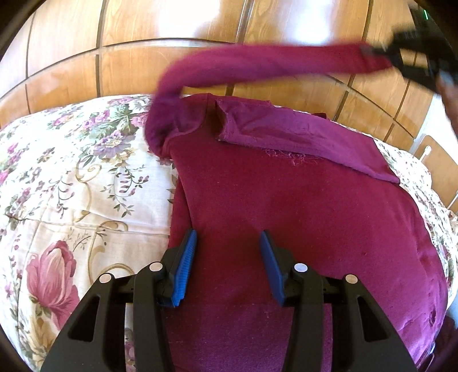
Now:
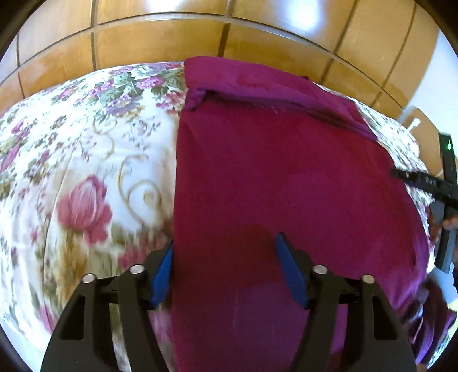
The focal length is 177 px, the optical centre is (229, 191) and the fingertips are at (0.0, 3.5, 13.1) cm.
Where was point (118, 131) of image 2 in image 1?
[99, 181]
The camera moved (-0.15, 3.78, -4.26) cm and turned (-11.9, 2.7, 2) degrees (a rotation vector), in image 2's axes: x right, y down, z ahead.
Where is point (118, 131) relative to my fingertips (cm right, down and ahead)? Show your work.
In image 1: (99, 181)
Lens distortion: significant, but it mostly cancels in the depth
Corrected for the turn = (99, 181) rotated by (11.9, -2.7, -2) degrees = (80, 147)
Parallax in x = 80 - 118 = -38 px
Pixels from centre = 80 - 229 = -149 px
Depth = (focal length * move right - pixels from centre * move ahead) / parallax = (177 * (-0.15) - (-149) * (-4.26)) / (-38) = (-26.55 - 634.74) / (-38) = -661.29 / (-38) = 17.4 cm
Right of the camera ~ -13.4 cm
Down from the camera ~ -7.3 cm
Offset = (right, down, depth) - fingertips = (-13.4, -7.3, 17.4) - (0.0, 3.5, 13.1) = (-13.4, -10.8, 4.3) cm
Is that point where the fingertips would close? no
